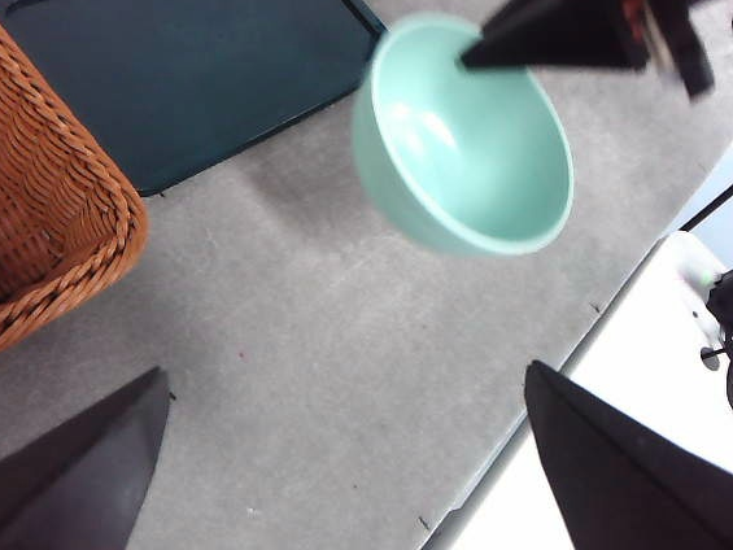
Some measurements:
Expressed in the hand's own frame, the displacement to the dark tray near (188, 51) is 11.3 cm left, 5.0 cm up and 32.8 cm forward.
The distance separating the green bowl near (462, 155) from the fingertips is 26.9 cm.
